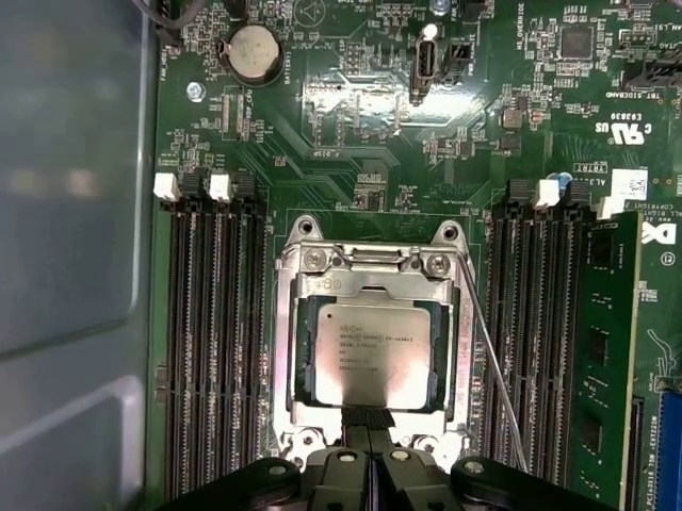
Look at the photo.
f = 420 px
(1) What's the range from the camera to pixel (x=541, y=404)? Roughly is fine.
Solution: 16 cm.
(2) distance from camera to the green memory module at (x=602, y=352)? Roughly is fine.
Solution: 14 cm.
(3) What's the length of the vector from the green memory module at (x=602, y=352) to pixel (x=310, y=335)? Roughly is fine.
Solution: 10 cm.
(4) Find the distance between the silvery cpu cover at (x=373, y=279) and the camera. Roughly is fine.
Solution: 16 cm.
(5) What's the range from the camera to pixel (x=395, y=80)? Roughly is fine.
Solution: 16 cm.
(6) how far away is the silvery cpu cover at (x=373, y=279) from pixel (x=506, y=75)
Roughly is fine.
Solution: 9 cm.
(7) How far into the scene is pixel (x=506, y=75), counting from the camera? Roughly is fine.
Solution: 16 cm.
